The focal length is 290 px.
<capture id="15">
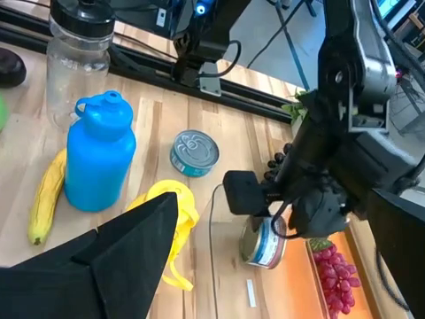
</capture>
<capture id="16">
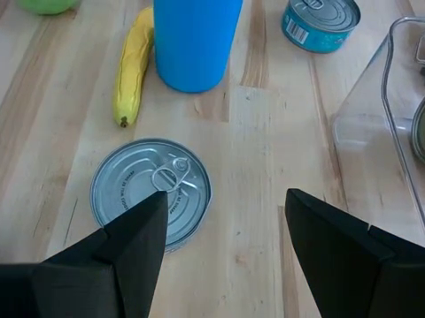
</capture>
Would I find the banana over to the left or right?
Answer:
left
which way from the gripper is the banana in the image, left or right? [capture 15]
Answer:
left
